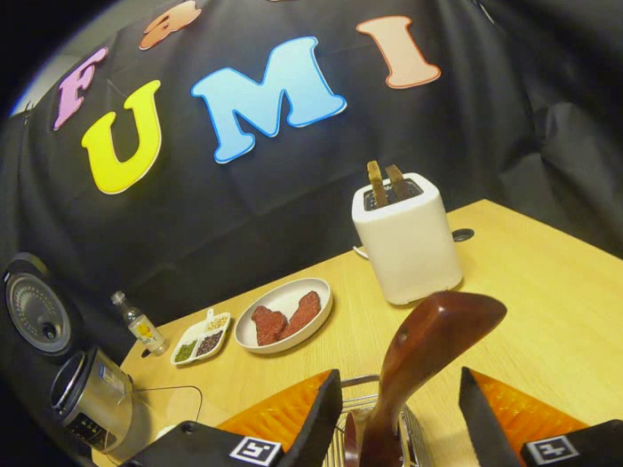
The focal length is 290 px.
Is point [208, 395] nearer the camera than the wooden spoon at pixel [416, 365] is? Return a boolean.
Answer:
false
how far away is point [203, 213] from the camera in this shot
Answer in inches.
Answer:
30.4in
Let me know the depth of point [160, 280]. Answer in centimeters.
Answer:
79.8cm
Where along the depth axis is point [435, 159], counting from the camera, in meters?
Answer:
0.743m
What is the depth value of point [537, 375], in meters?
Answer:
0.173m
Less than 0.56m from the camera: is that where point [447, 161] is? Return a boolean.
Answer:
false
